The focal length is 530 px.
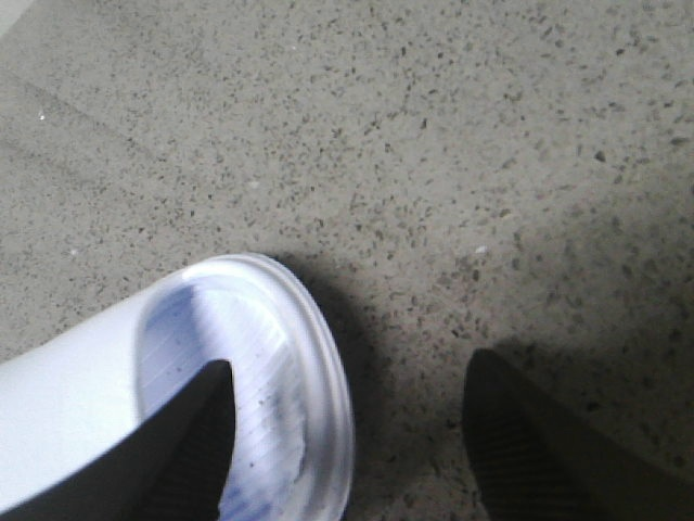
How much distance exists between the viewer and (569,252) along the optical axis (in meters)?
0.13

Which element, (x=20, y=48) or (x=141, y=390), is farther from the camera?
(x=20, y=48)

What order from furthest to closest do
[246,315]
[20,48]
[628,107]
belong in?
[20,48], [246,315], [628,107]

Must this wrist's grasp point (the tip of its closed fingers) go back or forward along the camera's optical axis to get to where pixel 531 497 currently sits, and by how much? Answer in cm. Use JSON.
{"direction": "back", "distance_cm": 3.7}

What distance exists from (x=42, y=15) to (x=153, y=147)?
0.22m

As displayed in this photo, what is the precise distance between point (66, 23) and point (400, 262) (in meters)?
0.32

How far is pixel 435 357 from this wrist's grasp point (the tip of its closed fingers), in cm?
3.1

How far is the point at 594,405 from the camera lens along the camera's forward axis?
4.56 inches

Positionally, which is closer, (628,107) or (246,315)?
(628,107)

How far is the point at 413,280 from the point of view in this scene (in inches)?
5.90

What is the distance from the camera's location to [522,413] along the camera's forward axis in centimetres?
8.6

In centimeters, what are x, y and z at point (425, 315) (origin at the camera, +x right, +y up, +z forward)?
(2.0, -1.8, 14.4)

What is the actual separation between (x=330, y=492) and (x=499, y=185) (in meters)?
0.09

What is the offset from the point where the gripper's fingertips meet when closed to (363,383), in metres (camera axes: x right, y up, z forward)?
(0.003, -0.006, 0.031)

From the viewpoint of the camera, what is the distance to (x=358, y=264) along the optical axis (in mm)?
162

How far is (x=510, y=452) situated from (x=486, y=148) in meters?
0.09

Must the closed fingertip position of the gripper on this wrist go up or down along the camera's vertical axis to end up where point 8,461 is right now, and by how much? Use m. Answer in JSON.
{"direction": "down", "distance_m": 0.024}

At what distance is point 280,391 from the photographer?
138 mm

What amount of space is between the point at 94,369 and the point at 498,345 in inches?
4.24

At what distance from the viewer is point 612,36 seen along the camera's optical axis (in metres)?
0.14

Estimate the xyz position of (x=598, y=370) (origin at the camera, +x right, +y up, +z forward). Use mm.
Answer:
(54, -27, 118)

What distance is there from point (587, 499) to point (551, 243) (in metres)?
0.08

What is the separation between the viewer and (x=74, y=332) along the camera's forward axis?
0.531ft

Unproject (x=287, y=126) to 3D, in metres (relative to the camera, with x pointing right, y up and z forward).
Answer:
(-0.024, 0.046, 0.200)

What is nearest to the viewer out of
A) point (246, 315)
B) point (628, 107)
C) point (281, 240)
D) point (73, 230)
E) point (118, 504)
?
point (118, 504)

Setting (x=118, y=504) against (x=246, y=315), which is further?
(x=246, y=315)

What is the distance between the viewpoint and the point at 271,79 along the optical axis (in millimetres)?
214
